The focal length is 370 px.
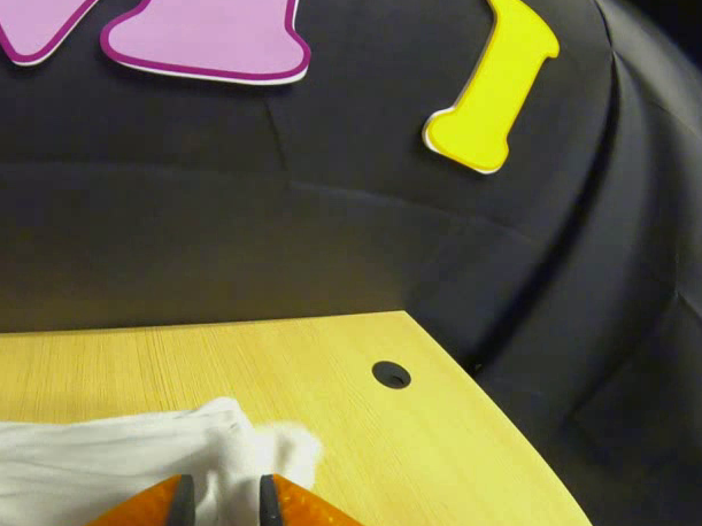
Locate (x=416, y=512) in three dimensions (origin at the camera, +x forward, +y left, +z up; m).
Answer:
(0.273, -0.085, -0.256)

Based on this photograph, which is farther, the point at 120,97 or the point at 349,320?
the point at 349,320

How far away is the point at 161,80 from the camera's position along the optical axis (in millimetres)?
199

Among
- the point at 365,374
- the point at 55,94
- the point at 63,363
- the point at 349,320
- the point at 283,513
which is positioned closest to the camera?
the point at 283,513

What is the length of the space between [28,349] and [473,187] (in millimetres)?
576

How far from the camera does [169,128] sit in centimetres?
22.8

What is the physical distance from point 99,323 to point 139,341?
2.11 inches

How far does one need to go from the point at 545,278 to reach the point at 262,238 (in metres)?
0.578

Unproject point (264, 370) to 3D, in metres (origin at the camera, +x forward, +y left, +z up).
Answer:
(0.384, 0.093, -0.135)

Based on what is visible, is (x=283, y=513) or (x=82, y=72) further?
(x=82, y=72)

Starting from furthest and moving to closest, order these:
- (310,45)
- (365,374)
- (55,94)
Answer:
(365,374) > (310,45) > (55,94)

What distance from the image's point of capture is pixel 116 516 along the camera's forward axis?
2.74 inches

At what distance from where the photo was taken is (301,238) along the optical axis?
0.375 m

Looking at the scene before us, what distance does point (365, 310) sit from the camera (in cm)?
55.4

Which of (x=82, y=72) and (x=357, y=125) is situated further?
(x=357, y=125)

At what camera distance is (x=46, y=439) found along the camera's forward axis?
19.2cm

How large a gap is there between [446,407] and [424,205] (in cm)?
27.8

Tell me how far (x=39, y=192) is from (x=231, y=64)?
0.178 meters

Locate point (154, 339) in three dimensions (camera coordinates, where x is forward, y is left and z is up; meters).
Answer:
(0.368, 0.223, -0.098)

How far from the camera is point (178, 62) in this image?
0.637 feet

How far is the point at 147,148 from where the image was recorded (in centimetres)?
22.9

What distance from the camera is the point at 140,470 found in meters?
0.208

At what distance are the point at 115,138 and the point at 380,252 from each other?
0.325m
